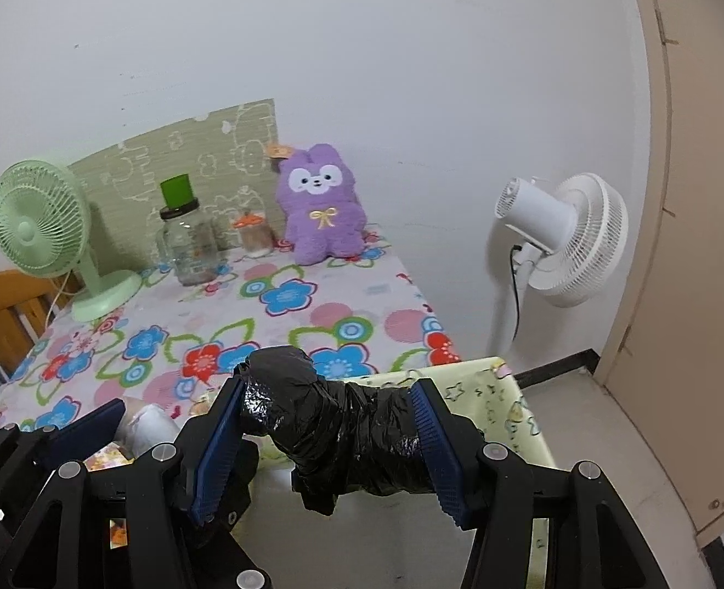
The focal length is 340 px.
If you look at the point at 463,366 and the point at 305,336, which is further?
the point at 305,336

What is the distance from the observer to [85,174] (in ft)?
1.636

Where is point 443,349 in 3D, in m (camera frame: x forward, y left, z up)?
(0.352, -0.088, -0.059)

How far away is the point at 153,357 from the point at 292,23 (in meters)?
0.607

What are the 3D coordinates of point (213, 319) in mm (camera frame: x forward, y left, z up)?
(441, 208, -35)

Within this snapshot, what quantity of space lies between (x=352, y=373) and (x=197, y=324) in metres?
0.242

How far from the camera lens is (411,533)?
0.184 meters

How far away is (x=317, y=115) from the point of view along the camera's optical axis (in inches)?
22.32

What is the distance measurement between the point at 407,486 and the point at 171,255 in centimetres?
53.9

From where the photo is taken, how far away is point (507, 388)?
0.180 m

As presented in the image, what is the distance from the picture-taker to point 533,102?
0.614m

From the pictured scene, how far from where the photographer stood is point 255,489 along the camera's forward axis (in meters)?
0.216

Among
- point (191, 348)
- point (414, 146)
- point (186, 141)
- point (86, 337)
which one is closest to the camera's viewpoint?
point (191, 348)

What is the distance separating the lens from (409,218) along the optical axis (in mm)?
708

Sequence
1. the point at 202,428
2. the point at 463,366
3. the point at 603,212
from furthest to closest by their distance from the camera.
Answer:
1. the point at 603,212
2. the point at 463,366
3. the point at 202,428

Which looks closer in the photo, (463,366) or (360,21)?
(463,366)

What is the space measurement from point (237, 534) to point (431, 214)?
26.61 inches

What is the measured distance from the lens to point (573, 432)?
37.35 inches

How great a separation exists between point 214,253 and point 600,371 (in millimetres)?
1378

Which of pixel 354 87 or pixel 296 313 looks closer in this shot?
pixel 296 313

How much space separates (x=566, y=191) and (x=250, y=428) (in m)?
0.729

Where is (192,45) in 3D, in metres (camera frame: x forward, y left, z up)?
(0.440, 0.297, 0.466)

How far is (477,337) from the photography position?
92.8cm
